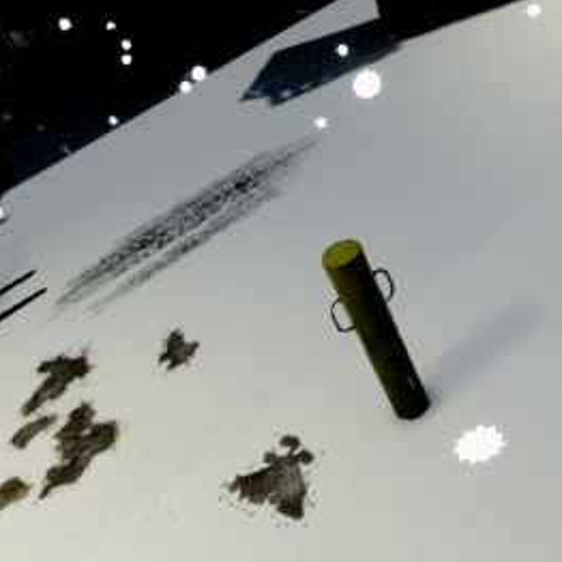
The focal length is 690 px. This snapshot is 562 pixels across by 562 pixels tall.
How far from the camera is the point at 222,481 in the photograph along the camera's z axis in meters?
4.18

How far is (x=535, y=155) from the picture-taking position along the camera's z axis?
573cm

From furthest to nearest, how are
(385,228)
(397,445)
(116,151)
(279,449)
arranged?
(116,151), (385,228), (279,449), (397,445)

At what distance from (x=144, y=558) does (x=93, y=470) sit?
1.18 m

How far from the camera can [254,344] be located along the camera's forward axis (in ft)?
17.5

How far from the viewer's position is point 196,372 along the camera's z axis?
5.41 metres

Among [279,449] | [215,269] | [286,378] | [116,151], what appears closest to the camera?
[279,449]

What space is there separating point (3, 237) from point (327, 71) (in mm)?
5026

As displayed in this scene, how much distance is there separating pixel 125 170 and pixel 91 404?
16.1 feet

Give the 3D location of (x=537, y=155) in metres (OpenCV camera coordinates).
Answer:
(2.23, -1.10, 5.72)

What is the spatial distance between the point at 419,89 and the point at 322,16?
5104mm

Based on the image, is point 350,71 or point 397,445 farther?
point 350,71

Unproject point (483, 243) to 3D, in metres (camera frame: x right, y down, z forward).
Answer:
(1.48, -0.28, 4.87)

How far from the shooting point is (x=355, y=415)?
4.13 metres

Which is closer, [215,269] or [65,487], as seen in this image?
[65,487]

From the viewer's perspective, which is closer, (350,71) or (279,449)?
(279,449)

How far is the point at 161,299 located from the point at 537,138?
3.74 metres

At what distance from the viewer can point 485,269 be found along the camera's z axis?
15.2 feet

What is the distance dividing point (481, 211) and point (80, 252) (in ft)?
15.7

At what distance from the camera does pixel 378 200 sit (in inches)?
246

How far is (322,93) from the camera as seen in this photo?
29.8 feet

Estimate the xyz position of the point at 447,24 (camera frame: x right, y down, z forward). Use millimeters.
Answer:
(2334, -3599, 9210)

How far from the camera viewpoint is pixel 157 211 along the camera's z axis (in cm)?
819
